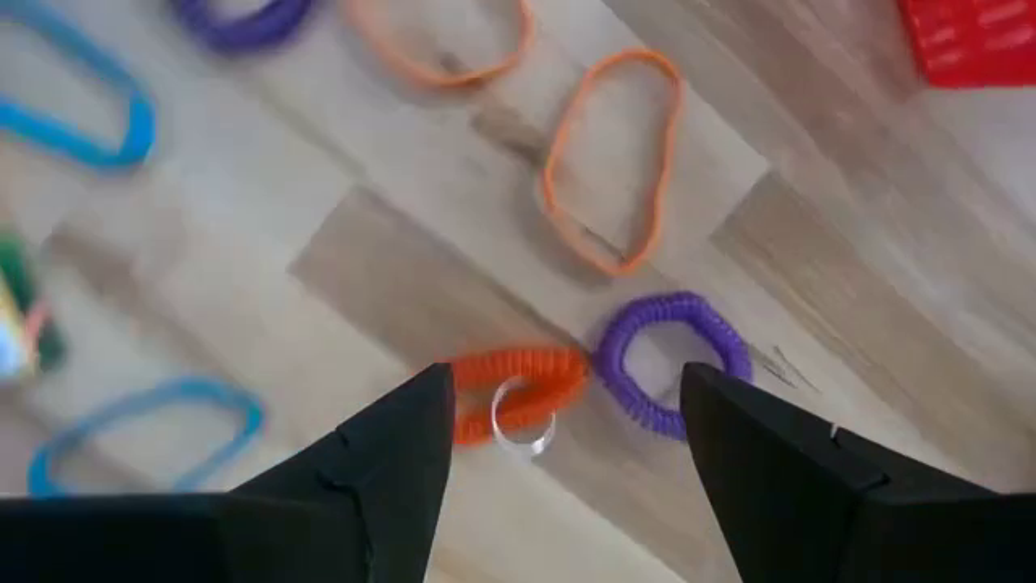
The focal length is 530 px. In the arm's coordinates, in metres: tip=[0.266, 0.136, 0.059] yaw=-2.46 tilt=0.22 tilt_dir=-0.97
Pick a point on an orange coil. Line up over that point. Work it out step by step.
Orange coil: pixel (517, 389)
Spot straight below the gripper: (556, 314)
Offset right in the picture ≈ -0.015 m
Offset up in the picture ≈ -0.024 m
Picture right, in the arm's axes = (cos(yaw), sin(yaw)) = (cos(-2.46), sin(-2.46)) = (-0.777, -0.630)
Picture up, in the arm's axes = (-sin(yaw), cos(yaw)) = (0.630, -0.777)
Move = offset right * picture right + offset up * picture up = -0.015 * (-0.777, -0.630) + (-0.024) * (0.630, -0.777) = (-0.003, 0.028) m
New position = tip + move = (0.266, 0.136) + (-0.003, 0.028) = (0.263, 0.164) m
Distance to move = sqrt((-0.003)^2 + 0.028^2) = 0.028 m
Lined up before the move (within 0.02 m)? 0.028 >= 0.02, so no
